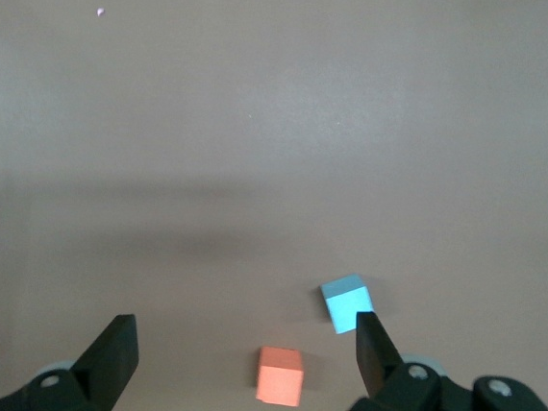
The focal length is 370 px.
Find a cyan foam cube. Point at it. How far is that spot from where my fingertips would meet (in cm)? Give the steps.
Where the fingertips would meet: pixel (248, 317), depth ≈ 16.4 cm
Cyan foam cube: pixel (345, 295), depth ≈ 55.0 cm
Ahead = object depth − fingertip depth = 55.0 − 16.4 = 38.6 cm
Right of the fingertips ≈ 11.9 cm
Down from the fingertips ≈ 10.8 cm
Straight-line distance = √(ahead² + right² + down²) = √(38.6² + 11.9² + 10.8²) = 41.8 cm
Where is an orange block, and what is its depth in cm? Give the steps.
Position in the image: (282, 373)
Edge pixels: (258, 373), (302, 379)
Apparent span = √((302 − 258)² + (379 − 373)²) = 44 px
Physical span ≈ 6.7 cm
Distance = focal length × physical span / apparent span = 370 × 6.7 / 44 = 56.3 cm
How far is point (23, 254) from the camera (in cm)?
58.7
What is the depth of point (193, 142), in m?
0.58
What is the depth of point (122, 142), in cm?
57.3
